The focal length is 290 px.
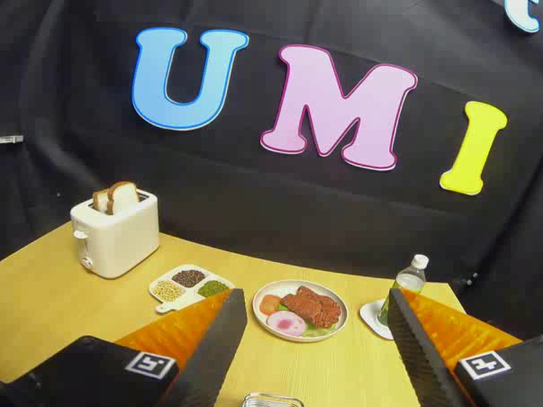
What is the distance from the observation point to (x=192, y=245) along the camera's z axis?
0.830m

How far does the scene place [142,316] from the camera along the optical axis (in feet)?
1.708

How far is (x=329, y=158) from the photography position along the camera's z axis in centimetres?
73.0

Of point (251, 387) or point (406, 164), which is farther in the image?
point (406, 164)

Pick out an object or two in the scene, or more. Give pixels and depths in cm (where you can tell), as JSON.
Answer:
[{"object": "wooden desk", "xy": [28, 309]}, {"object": "bottle", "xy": [408, 280], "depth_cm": 48.9}, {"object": "divided dish", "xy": [188, 285], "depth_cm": 62.5}, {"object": "toaster", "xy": [115, 233], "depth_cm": 57.9}]

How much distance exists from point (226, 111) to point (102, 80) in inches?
17.07

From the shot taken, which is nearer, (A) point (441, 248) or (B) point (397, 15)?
(B) point (397, 15)

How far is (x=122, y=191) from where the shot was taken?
25.12 inches

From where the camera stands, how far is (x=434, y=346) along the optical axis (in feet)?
0.270

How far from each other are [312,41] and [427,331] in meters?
0.721

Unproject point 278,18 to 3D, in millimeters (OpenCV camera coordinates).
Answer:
(-4, -515, 590)

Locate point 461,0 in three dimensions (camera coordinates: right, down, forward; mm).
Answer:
(490, -634, 487)

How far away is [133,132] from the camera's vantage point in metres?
0.767

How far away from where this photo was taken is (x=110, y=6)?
606mm

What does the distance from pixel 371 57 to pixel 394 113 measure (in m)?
0.174

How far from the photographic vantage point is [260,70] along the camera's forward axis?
25.78 inches

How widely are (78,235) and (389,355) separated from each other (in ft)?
2.260
